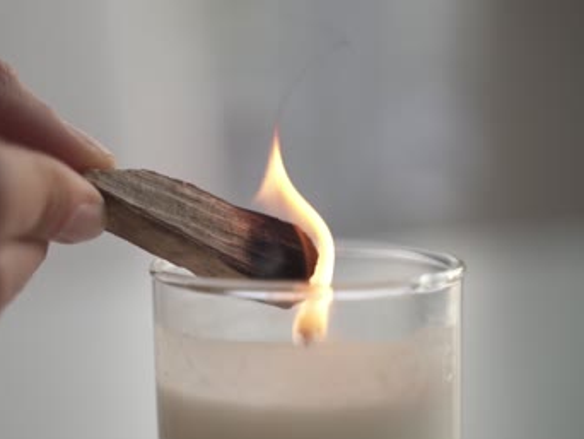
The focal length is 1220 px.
Operator: What is the direct line distance between the palo santo stick seen at (200, 228) and the clear glass rim seen at (338, 289)?
Robot: Roughly 3.6 cm.
Operator: Measure the width of the palo santo stick seen at (200, 228) from the image.
Robot: Roughly 1.7 cm.
Operator: What's the camera depth reading for the small flame on candle seen at (315, 229)?
Robot: Roughly 29.4 cm.
